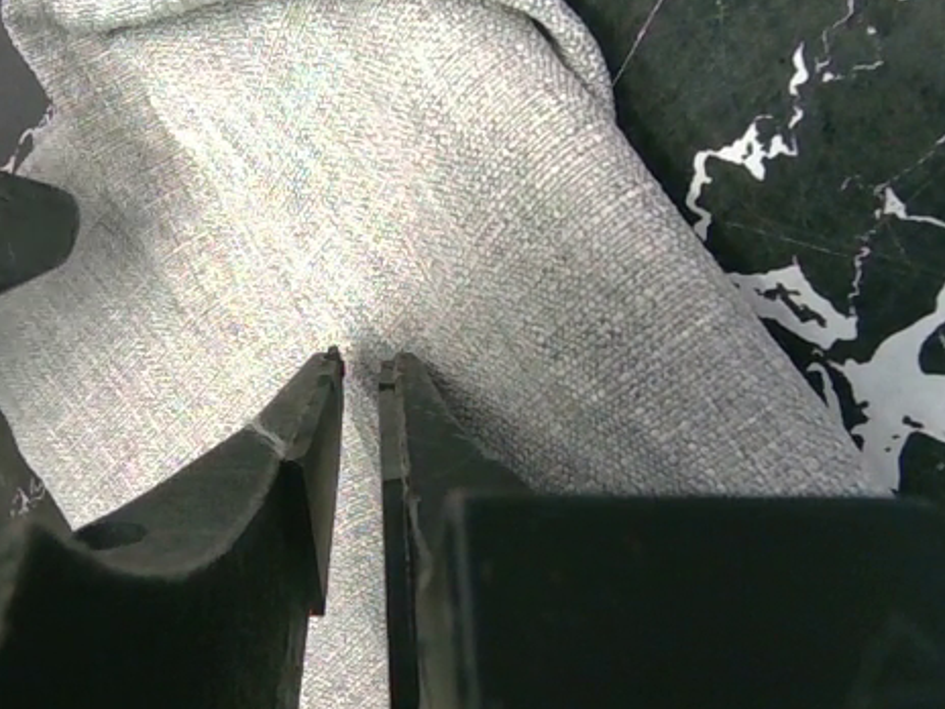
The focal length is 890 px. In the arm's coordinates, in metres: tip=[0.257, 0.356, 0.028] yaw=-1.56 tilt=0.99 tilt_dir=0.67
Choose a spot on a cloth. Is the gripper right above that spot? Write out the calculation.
Cloth: pixel (337, 151)
Spot straight below the gripper: (377, 365)
Gap right in the image ≈ -0.006 m
Gap up in the image ≈ 0.037 m
Image right, in the arm's axes = (cos(yaw), sin(yaw)) = (cos(-1.56), sin(-1.56)) = (0.011, -1.000)
Image up, in the arm's axes = (-sin(yaw), cos(yaw)) = (1.000, 0.011)
Move = gap right * image right + gap up * image up = -0.006 * (0.011, -1.000) + 0.037 * (1.000, 0.011) = (0.037, 0.006) m
New position = tip + move = (0.257, 0.356) + (0.037, 0.006) = (0.294, 0.362) m
Distance to move = sqrt(0.037^2 + 0.006^2) = 0.037 m
Lined up (within 0.02 m)? 0.037 >= 0.02, so no
